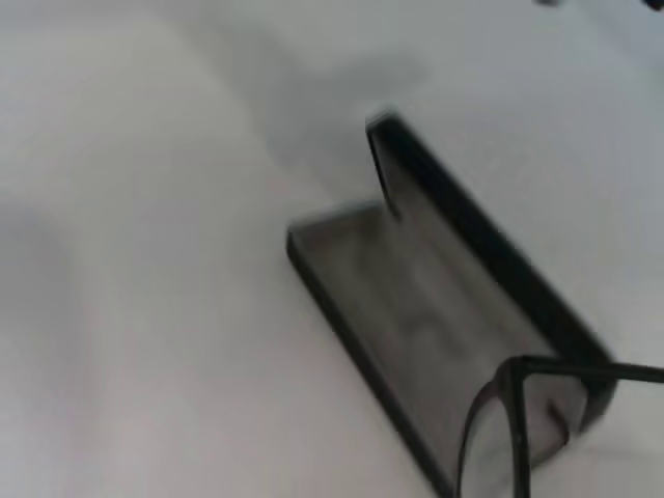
1. How much distance separates the camera from pixel (351, 455)?
(A) 12 centimeters (B) 6 centimeters (C) 3 centimeters (D) 25 centimeters
(D)
2. Farther one, pixel (254, 331) or pixel (349, 22)?
(A) pixel (254, 331) (B) pixel (349, 22)
(B)
3. Could you check which is nearer to the camera, pixel (237, 316) or pixel (586, 26)?
(A) pixel (237, 316) (B) pixel (586, 26)
(A)
